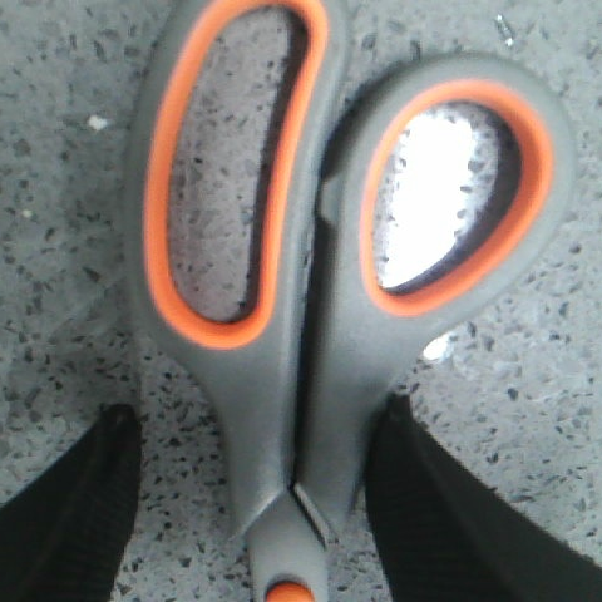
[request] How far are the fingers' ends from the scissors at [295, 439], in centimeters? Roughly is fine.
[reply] About 1 centimeter from the scissors at [295, 439].
